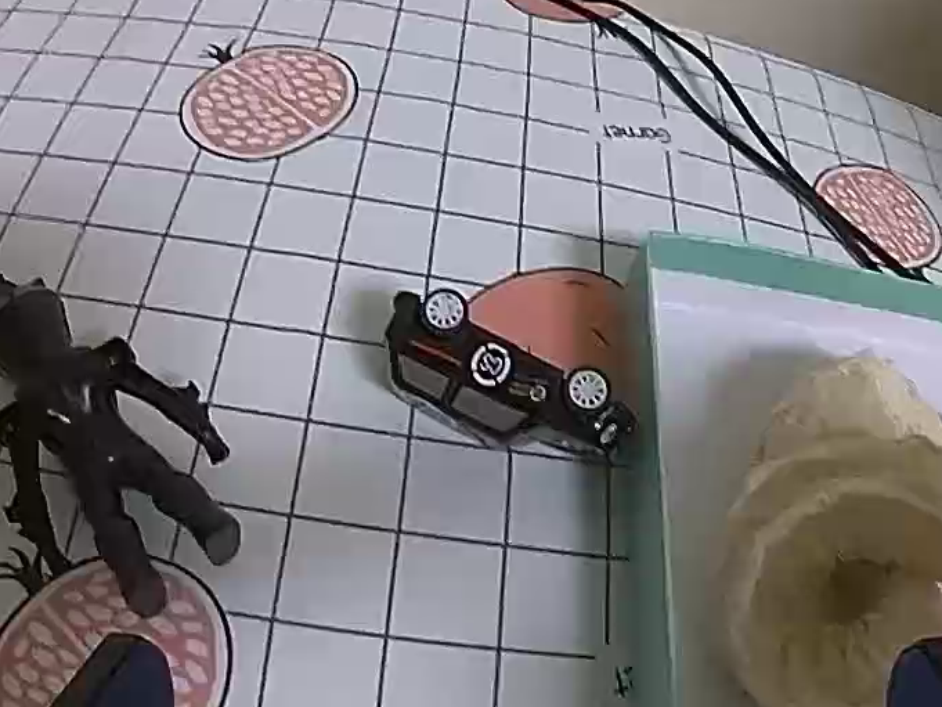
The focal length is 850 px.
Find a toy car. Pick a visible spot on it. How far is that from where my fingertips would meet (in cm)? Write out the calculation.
Where the fingertips would meet: at (525, 625), depth ~ 13.1 cm
Toy car: at (486, 382), depth ~ 22.4 cm
Ahead = object depth - fingertip depth = 22.4 - 13.1 = 9.3 cm
Right of the fingertips ~ -1.0 cm
Down from the fingertips ~ -4.0 cm
Total distance = sqrt(ahead**2 + right**2 + down**2) = sqrt(9.3**2 + (-1.0)**2 + (-4.0)**2) = 10.2 cm
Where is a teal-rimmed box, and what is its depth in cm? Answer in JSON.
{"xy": [832, 307], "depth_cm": 28.8}
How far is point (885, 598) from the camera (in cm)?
21.6
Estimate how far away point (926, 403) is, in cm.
26.1
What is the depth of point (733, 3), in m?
0.443
